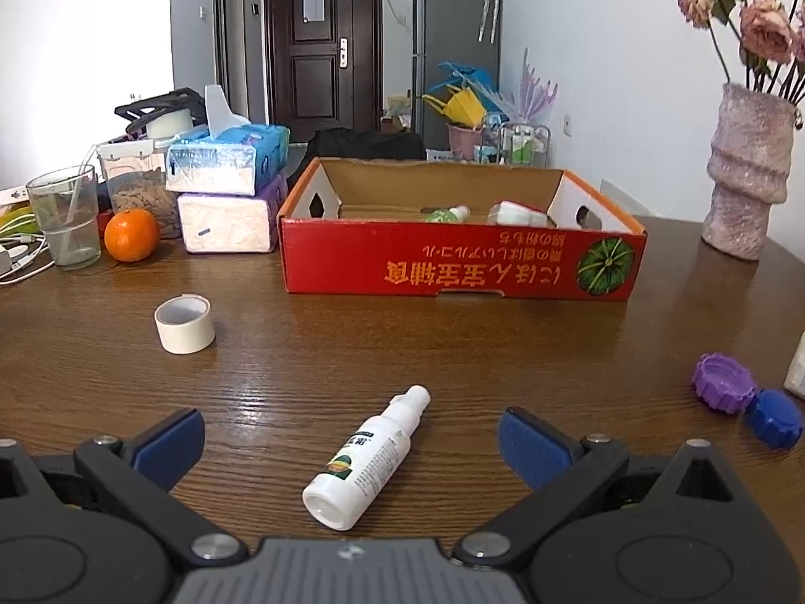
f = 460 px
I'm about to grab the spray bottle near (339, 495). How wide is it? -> 2.7 cm
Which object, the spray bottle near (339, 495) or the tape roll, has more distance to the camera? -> The tape roll
